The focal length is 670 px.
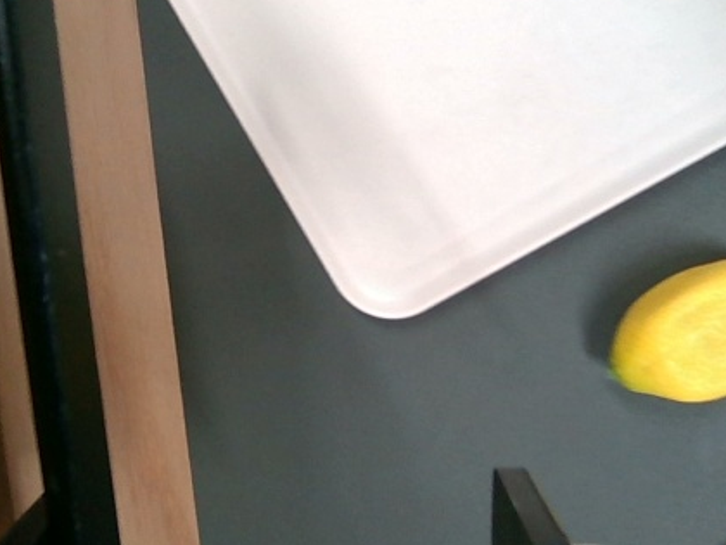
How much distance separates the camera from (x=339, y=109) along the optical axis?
362 mm

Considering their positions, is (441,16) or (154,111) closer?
(441,16)

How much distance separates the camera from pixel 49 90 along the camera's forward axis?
11.5cm

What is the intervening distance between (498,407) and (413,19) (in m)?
0.215

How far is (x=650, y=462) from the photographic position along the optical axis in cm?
36.5

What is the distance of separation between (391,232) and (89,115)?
21.6 cm

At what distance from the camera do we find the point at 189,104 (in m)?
0.383

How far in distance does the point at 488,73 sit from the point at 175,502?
0.842 ft

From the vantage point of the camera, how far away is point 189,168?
0.389 meters

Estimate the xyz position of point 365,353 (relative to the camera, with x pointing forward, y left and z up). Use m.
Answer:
(0.386, -0.001, -0.047)

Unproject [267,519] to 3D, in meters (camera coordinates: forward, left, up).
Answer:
(0.417, 0.060, -0.154)

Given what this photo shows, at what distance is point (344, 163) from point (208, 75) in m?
0.096

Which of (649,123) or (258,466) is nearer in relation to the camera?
(649,123)

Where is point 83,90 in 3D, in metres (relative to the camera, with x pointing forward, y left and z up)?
(0.171, 0.074, 0.048)

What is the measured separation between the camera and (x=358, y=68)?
357mm

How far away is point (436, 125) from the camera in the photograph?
1.162 ft

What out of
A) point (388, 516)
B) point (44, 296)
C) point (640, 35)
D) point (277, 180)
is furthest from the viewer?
point (388, 516)

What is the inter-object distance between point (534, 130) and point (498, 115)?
0.066ft

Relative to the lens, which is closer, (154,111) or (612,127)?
(612,127)

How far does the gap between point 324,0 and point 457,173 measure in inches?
4.64

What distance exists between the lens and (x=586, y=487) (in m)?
0.374

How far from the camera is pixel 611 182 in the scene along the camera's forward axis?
0.343 meters

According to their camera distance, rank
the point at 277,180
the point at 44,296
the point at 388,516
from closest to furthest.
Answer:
1. the point at 44,296
2. the point at 277,180
3. the point at 388,516
